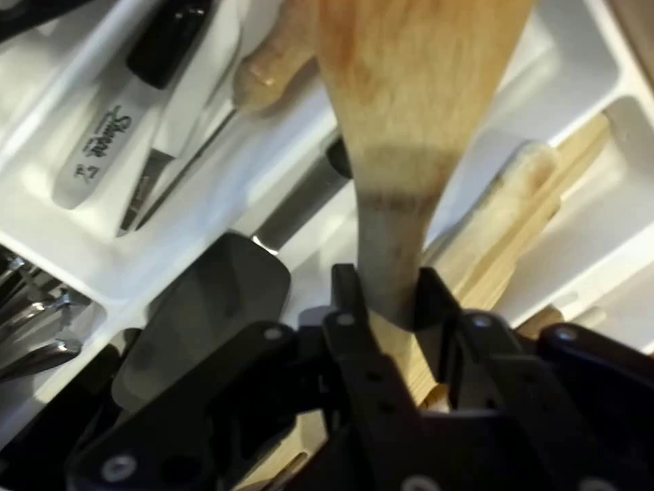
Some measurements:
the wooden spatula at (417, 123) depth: 133mm
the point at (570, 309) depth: 394mm
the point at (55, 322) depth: 261mm
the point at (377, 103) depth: 131mm
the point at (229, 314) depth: 304mm
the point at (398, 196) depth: 142mm
